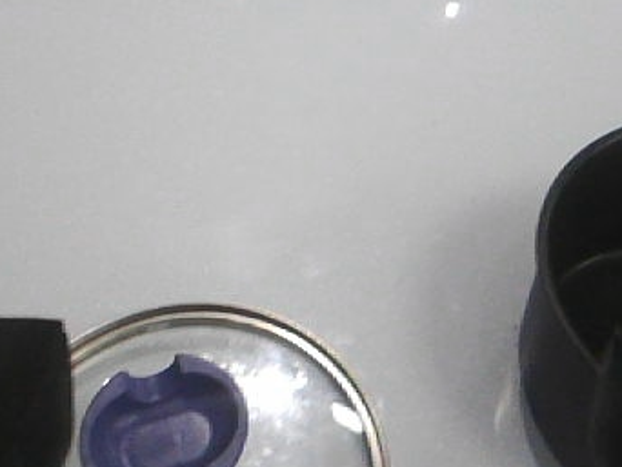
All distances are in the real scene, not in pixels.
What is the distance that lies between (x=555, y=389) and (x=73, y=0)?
40.7 centimetres

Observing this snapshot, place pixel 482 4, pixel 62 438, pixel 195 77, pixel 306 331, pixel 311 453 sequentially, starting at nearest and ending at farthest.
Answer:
pixel 62 438
pixel 311 453
pixel 306 331
pixel 195 77
pixel 482 4

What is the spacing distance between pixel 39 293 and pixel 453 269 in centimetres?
20.4

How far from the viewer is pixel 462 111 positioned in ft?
1.701

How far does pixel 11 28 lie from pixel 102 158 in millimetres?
139

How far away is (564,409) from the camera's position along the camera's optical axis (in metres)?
0.353

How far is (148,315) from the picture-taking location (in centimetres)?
42.7

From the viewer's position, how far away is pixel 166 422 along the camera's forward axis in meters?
0.341

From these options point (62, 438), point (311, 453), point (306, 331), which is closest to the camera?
point (62, 438)

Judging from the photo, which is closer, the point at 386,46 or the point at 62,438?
the point at 62,438

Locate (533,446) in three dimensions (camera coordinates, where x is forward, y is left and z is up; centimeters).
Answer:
(38.7, -9.5, -9.1)

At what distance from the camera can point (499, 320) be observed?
0.427m

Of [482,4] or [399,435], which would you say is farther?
[482,4]

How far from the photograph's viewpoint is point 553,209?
36.5cm

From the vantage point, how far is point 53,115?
52.0 centimetres

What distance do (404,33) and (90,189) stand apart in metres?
0.222

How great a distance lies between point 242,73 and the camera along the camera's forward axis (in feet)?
1.776

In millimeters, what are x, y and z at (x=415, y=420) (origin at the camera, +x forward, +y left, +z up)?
(396, -46, -82)

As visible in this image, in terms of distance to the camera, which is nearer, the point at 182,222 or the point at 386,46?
the point at 182,222

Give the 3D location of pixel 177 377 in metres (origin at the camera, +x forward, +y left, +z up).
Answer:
(0.349, 0.051, -0.055)

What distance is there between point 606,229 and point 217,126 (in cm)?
22.2

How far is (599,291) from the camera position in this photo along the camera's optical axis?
43.2 centimetres

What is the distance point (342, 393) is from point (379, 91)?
0.202 metres
